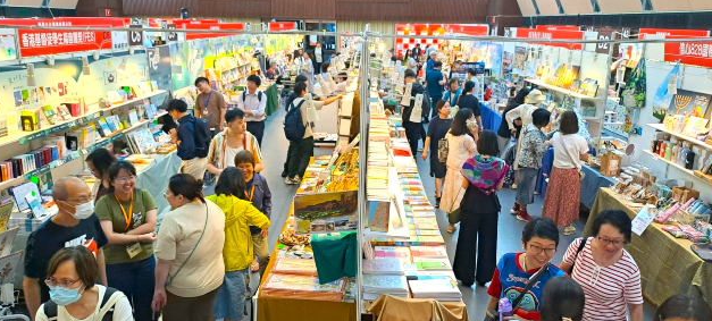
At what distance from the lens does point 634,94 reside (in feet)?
22.1

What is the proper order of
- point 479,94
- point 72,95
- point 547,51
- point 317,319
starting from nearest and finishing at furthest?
point 317,319
point 72,95
point 547,51
point 479,94

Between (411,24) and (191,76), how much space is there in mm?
11261

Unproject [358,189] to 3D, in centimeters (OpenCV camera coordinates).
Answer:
(1, 18, 333)

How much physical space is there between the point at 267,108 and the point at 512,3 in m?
11.2

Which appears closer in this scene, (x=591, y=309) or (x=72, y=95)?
(x=591, y=309)

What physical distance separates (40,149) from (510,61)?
384 inches

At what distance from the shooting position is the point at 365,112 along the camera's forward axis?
3327mm

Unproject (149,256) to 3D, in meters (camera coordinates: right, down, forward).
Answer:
(-1.37, 0.64, 3.73)

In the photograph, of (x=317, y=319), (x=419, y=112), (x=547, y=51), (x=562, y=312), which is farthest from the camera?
(x=547, y=51)

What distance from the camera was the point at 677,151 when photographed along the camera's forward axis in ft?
19.1

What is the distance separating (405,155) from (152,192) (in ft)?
10.3

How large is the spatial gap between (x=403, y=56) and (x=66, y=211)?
17028 mm

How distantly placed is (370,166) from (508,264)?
0.99 m

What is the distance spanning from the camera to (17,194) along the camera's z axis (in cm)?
498

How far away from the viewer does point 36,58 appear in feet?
19.5

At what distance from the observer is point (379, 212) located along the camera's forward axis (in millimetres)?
3349

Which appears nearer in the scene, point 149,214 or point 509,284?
point 509,284

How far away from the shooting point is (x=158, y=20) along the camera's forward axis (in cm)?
1464

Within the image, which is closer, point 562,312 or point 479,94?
point 562,312

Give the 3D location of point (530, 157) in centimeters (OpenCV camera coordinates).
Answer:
(215, -4, 690)

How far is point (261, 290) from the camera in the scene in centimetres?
362

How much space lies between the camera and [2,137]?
209 inches
